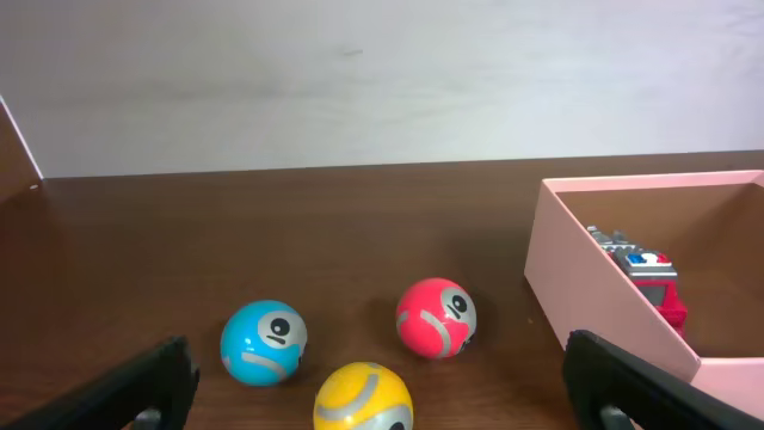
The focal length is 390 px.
Depth aside, aligning with the yellow ball at (362, 399) needs a move of 11 millimeters to the left and 109 millimeters down.
The lateral shift required before the jaws line up with the blue ball at (264, 339) is 77 millimeters to the left.
The red ball at (436, 314) sits 180 millimeters from the gripper's fingertips.
The forward distance from the fingertips along the gripper's axis to the yellow ball at (362, 399) is 73 millimeters.
